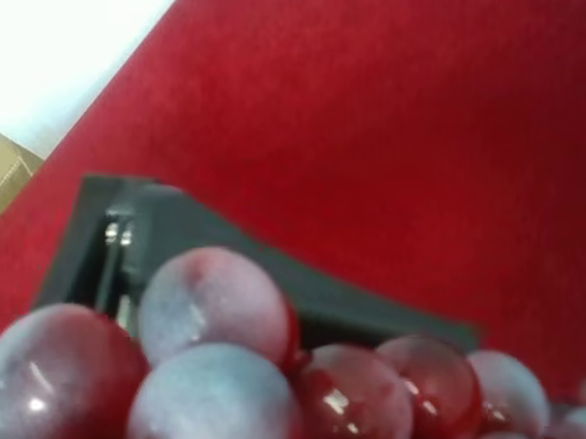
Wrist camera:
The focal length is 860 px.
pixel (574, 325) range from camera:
0.364 m
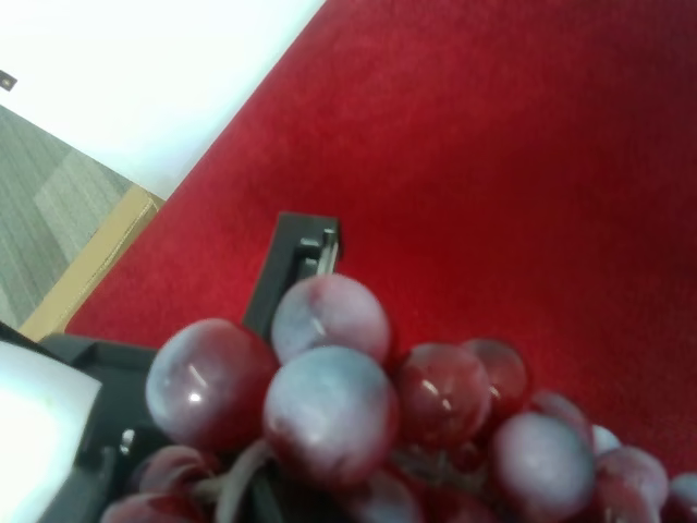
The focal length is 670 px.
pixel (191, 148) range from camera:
0.559 m
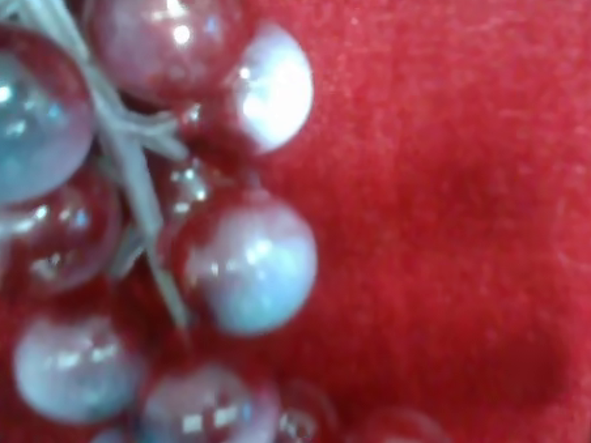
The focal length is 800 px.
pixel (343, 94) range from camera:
0.116 m
